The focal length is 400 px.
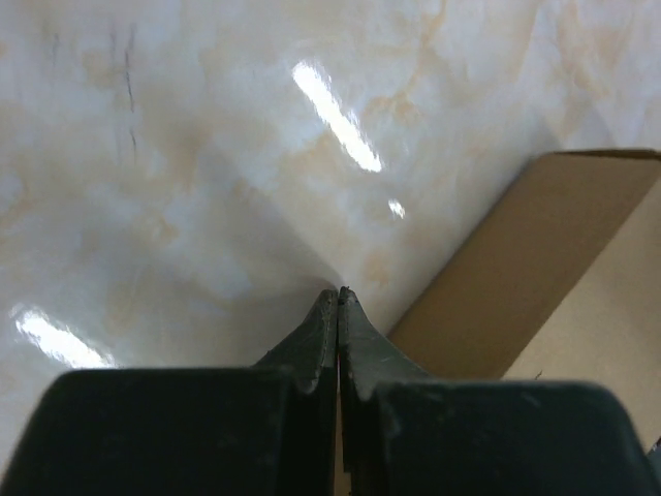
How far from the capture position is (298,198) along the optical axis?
14.0 centimetres

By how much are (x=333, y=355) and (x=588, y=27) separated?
0.173 metres

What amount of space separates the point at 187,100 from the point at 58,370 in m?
0.094

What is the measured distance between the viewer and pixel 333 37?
0.432ft

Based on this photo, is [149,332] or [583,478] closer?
[583,478]

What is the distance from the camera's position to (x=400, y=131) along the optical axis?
0.147 m

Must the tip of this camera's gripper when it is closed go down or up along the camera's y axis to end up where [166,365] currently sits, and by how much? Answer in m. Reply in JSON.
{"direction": "down", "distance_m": 0.021}

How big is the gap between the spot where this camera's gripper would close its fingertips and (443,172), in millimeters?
64

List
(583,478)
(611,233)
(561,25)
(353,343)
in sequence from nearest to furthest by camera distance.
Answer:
(583,478), (353,343), (611,233), (561,25)

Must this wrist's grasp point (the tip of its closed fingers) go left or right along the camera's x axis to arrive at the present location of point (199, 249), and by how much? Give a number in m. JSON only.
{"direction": "left", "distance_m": 0.046}

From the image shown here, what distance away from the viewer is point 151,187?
0.123m

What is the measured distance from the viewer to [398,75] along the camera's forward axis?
14.2cm

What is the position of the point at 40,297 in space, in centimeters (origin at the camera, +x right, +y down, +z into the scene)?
(-8.8, 1.5, 12.0)

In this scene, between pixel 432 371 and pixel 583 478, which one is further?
pixel 432 371

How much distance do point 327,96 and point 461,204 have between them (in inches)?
2.69

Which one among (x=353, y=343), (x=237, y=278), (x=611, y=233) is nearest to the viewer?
(x=353, y=343)

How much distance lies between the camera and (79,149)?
4.52 inches

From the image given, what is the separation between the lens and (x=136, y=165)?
121mm

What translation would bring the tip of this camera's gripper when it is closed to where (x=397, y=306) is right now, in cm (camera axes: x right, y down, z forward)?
(2.4, 0.4, 1.4)

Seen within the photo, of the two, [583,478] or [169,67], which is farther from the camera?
[169,67]

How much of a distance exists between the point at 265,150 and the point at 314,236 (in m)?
0.034

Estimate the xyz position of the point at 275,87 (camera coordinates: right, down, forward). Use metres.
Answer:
(-0.019, -0.052, 0.129)

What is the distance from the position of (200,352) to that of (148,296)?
0.089 feet

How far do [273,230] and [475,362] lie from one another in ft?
0.256

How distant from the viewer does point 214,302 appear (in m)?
0.138

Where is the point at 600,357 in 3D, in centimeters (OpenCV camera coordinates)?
(8.4, 3.4, 12.7)

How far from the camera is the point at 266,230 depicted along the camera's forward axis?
139 mm
